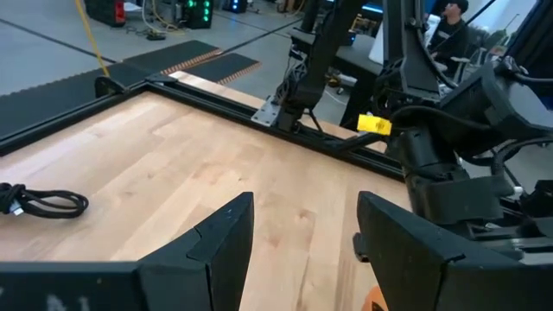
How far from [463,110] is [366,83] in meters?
0.651

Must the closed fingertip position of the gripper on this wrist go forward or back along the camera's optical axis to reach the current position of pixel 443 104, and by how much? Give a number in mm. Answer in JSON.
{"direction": "forward", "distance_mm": 163}

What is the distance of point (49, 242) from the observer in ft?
1.103

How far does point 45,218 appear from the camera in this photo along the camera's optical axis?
1.178 ft

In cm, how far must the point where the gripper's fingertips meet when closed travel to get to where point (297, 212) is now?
37.9

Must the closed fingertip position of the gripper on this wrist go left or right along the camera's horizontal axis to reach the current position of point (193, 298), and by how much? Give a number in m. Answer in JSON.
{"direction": "left", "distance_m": 0.026}

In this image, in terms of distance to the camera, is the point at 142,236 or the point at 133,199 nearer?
the point at 142,236

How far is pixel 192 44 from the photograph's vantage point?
141.55 inches

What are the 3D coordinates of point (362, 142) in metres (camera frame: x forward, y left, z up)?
(0.636, -0.190, 0.037)

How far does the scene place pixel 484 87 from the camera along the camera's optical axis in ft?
0.773

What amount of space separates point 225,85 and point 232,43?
1.513 meters

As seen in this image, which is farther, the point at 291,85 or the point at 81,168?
the point at 291,85

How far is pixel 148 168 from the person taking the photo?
0.479m

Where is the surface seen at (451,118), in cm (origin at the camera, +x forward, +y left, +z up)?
(25.9, -16.1, 3.7)

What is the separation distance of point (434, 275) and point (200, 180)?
0.458m

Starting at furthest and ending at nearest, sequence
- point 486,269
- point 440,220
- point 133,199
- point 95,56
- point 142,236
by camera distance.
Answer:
point 95,56, point 133,199, point 142,236, point 440,220, point 486,269

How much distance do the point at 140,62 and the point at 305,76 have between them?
8.991 feet

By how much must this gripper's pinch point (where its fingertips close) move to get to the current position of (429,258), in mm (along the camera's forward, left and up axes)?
(-46, -24, -4)

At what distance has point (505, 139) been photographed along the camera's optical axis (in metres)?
0.237

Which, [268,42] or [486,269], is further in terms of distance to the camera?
[268,42]

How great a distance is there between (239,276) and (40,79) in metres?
2.806

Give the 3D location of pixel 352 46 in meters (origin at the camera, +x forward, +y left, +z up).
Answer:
(1.021, -0.269, 0.411)

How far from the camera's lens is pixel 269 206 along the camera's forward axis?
18.73 inches

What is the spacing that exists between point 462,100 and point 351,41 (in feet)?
2.775

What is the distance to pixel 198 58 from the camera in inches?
127.81

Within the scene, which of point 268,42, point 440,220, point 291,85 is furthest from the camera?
point 268,42

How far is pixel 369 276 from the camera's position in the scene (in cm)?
40.8
